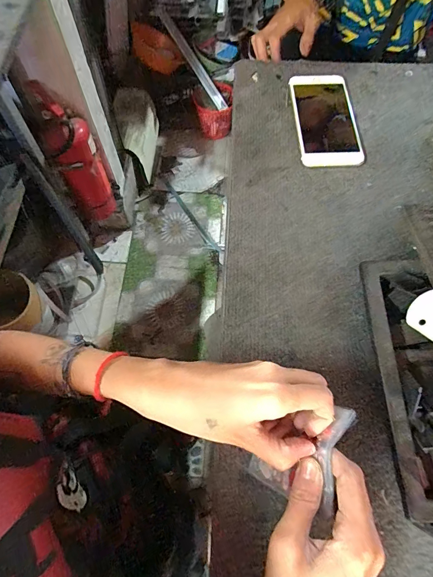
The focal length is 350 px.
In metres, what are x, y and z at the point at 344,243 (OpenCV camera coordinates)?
(0.143, -0.050, 0.384)

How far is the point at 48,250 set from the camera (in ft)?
4.109

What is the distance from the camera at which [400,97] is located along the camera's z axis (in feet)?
1.537

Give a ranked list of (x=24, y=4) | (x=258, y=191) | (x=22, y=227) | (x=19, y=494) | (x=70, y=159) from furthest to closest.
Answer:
(x=22, y=227), (x=70, y=159), (x=24, y=4), (x=258, y=191), (x=19, y=494)

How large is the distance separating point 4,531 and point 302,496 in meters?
0.176

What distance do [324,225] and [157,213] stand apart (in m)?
1.284

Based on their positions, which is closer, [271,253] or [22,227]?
[271,253]

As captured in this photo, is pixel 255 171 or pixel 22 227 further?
pixel 22 227

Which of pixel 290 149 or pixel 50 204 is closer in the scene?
pixel 290 149

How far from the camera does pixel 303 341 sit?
0.341m

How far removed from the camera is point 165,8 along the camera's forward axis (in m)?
1.590

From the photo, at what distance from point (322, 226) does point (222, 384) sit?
238 mm

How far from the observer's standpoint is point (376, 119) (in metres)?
0.453

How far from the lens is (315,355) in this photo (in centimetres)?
33.6

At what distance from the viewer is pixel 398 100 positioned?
0.466 meters

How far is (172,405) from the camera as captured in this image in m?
0.242

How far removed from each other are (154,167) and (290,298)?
1.457 m

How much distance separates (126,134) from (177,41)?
547 millimetres

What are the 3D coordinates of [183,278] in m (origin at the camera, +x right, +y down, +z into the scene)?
(-0.138, -0.044, 1.458)

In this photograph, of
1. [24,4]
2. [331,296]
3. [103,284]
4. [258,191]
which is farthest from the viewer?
[103,284]

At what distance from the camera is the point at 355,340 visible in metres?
0.341

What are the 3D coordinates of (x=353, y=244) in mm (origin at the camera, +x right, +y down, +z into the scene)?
(152, -49, 383)

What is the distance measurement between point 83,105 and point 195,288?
748 millimetres
